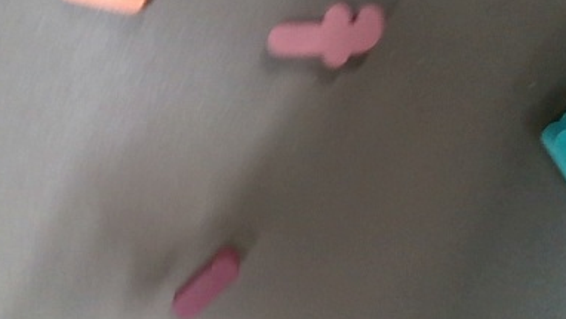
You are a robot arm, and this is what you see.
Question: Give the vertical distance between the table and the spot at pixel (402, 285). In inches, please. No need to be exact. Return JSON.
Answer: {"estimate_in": 0}

